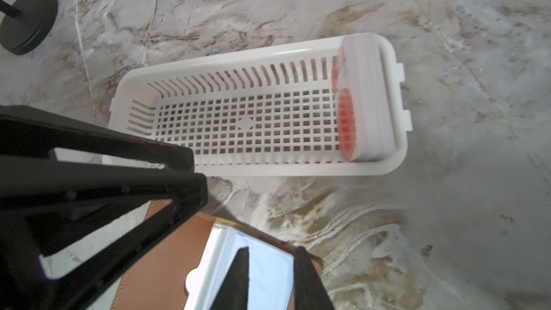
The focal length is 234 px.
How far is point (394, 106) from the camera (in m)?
0.163
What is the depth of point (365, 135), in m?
0.153
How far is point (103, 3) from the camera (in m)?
0.370
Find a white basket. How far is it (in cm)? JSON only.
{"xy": [231, 60], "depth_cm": 22.0}
